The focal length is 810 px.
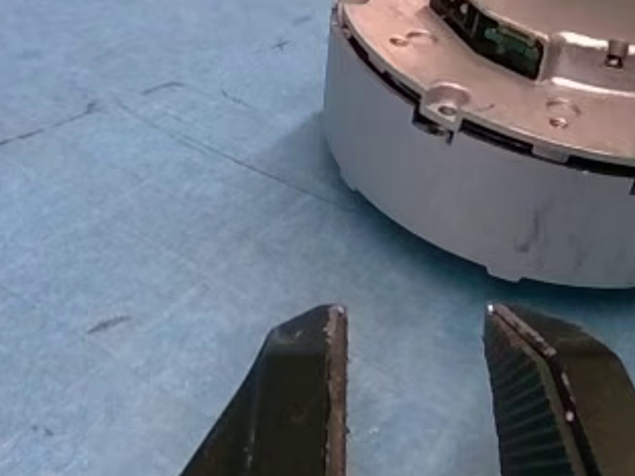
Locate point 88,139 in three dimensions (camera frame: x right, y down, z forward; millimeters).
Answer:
(-49, -21, 173)

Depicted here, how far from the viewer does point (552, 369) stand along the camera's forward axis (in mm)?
82

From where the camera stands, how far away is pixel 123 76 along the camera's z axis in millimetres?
194

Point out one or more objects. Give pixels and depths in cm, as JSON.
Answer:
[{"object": "motor housing", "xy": [562, 186], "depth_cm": 12.7}]

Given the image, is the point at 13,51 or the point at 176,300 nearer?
the point at 176,300

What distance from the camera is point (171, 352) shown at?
0.130 metres

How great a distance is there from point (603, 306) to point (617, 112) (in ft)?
0.127

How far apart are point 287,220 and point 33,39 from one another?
91 mm

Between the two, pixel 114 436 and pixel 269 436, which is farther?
pixel 114 436

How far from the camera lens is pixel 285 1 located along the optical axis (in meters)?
0.233

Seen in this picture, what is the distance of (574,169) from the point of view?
124 millimetres

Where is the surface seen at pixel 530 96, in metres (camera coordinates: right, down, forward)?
(0.035, -0.023, 0.131)

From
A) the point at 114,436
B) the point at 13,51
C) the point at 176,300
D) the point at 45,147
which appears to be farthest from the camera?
the point at 13,51

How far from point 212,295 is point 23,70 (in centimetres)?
8.7

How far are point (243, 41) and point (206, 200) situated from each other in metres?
0.067

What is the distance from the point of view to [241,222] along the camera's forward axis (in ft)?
0.515

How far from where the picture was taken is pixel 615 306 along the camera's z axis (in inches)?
5.87

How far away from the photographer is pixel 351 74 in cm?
14.5
